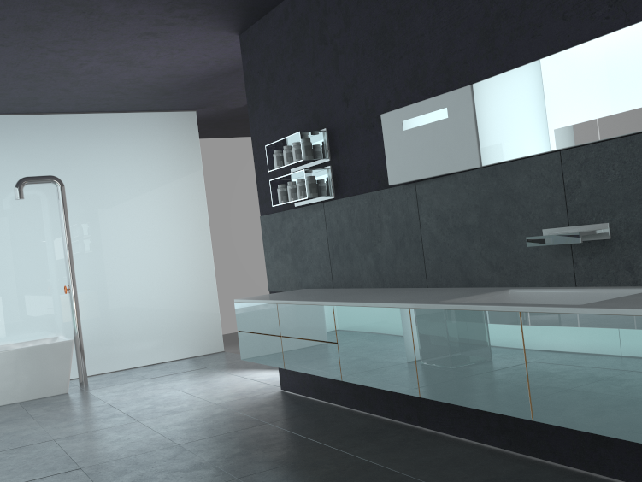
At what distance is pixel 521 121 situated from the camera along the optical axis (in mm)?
4486

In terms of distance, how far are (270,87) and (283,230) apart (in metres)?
1.42

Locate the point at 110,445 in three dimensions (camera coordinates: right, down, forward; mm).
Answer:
(-1787, 1741, 6457)

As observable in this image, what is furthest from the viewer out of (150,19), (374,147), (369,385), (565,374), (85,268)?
(85,268)

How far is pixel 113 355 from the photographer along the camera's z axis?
11000 millimetres

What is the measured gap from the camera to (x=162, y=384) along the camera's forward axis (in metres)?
9.39

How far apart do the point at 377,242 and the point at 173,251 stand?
6.09 meters

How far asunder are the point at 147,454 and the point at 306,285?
214 cm

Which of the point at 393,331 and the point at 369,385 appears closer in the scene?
the point at 393,331

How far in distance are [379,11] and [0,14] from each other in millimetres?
3328

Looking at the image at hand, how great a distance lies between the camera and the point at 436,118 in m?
5.14

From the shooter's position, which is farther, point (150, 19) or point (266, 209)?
point (266, 209)

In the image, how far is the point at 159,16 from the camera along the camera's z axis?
7.12 m

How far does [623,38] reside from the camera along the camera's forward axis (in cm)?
380

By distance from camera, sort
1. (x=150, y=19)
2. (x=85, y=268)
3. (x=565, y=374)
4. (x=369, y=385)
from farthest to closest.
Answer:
(x=85, y=268) → (x=150, y=19) → (x=369, y=385) → (x=565, y=374)

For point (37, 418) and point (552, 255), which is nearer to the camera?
point (552, 255)

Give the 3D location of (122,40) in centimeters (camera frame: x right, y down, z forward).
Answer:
(-202, -204, 773)

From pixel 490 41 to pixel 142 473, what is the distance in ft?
12.5

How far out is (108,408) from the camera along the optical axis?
8201 mm

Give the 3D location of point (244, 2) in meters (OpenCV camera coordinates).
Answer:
(-0.71, -2.20, 6.98)

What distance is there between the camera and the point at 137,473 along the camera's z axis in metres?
5.48

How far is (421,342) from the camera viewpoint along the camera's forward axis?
4.39 meters

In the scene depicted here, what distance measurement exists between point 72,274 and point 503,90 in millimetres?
7158
